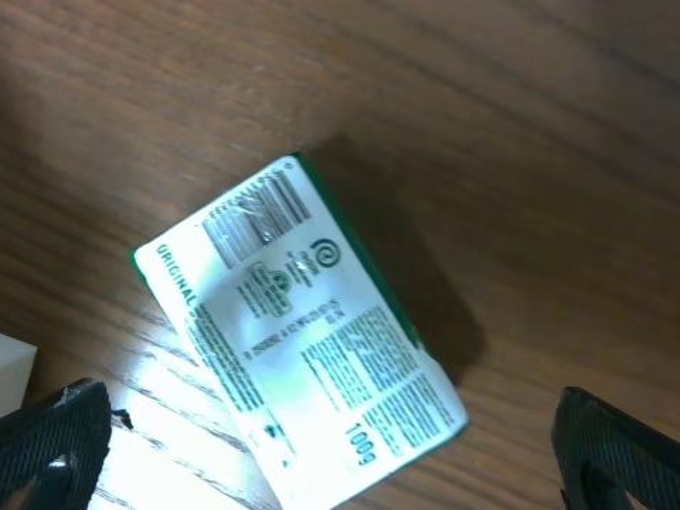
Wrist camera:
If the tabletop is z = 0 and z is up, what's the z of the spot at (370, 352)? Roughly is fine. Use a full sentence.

Relative to the tabletop, the height of the spot at (370, 352) is 3 cm.

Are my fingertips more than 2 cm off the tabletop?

yes

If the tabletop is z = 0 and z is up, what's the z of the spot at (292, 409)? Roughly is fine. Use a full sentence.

Relative to the tabletop, the height of the spot at (292, 409) is 3 cm.

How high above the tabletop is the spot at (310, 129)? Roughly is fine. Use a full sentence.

Relative to the tabletop, the height of the spot at (310, 129) is 0 cm.

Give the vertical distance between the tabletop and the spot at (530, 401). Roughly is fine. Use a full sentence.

Measured up from the tabletop, the spot at (530, 401) is at 0 cm.

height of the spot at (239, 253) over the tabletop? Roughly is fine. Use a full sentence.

Measured up from the tabletop, the spot at (239, 253) is at 3 cm.

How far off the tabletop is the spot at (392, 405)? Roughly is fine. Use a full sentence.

Relative to the tabletop, the height of the spot at (392, 405) is 3 cm.

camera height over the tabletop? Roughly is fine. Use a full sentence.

The camera is 14 cm above the tabletop.

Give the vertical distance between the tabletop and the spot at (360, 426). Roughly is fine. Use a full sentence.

Measured up from the tabletop, the spot at (360, 426) is at 3 cm.

